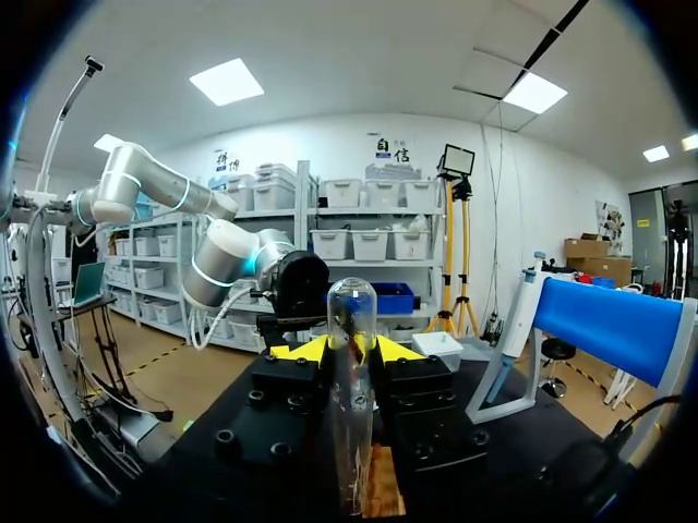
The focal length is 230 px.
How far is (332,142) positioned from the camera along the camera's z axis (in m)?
2.341

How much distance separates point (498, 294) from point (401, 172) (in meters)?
1.768

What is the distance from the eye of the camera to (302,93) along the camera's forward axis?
189.8cm

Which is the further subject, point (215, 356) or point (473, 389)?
point (215, 356)

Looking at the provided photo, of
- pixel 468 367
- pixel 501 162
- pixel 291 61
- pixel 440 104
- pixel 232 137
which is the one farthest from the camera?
pixel 232 137

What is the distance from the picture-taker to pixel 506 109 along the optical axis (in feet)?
5.916

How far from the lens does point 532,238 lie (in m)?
2.216

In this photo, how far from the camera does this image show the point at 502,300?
224.1cm

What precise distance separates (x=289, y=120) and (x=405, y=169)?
1503 mm

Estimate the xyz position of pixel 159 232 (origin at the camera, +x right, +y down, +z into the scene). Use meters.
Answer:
(-2.803, -0.309, 2.436)

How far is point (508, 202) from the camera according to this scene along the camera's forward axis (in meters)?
2.234

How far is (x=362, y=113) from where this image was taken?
231.5 cm

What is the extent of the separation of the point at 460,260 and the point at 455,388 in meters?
2.047

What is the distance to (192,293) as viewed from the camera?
35.5 cm

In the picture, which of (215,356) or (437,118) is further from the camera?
(437,118)

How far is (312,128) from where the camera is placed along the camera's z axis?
2.351 meters

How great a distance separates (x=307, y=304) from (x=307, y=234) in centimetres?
159.4

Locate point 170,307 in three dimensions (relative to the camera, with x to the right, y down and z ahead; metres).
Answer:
(-2.257, 0.664, 2.115)

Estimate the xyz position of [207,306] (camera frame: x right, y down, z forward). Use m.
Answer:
(-0.283, 0.102, 0.373)

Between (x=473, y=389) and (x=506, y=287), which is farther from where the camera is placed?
(x=506, y=287)

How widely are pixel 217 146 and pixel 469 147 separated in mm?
3181

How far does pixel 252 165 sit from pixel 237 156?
294 mm

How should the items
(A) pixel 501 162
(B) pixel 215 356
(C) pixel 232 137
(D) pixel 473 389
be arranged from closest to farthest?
(D) pixel 473 389
(B) pixel 215 356
(A) pixel 501 162
(C) pixel 232 137
